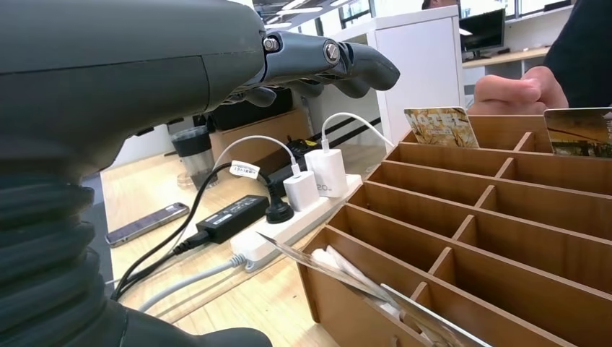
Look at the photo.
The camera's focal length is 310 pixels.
Distance from camera: which is greater, the point at [600, 217] or the point at [560, 69]?
A: the point at [600, 217]
B: the point at [560, 69]
-> B
Any idea how far the point at [589, 112] is from the point at [600, 217]?
A: 0.026 meters
B: 0.054 meters
C: 0.013 meters
-> B
Which is further into the scene, the point at [569, 262] or the point at [494, 155]?
A: the point at [494, 155]
B: the point at [569, 262]
-> A
What's the z-distance of the point at [589, 112] from the camera?
A: 0.112 meters
B: 0.078 meters
C: 0.231 meters
D: 0.161 meters
-> D
How far does the camera sit from the point at [589, 203]?
A: 0.095 meters
B: 0.265 meters
C: 0.159 meters
-> C
What's the z-distance of the point at [551, 114] from the camera?
A: 0.360 meters
B: 0.175 meters
-> B
